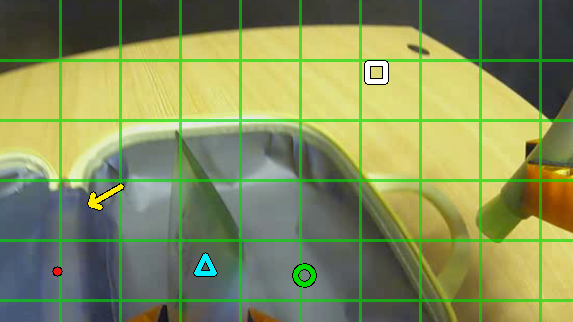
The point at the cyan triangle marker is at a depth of 9.8 centimetres.
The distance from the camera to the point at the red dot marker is 15.1 centimetres.
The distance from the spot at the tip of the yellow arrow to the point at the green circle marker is 17.3 centimetres.
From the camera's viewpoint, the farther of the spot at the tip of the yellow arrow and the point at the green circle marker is the point at the green circle marker.
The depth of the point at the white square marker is 54.5 centimetres.
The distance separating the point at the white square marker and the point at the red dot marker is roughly 54.5 centimetres.
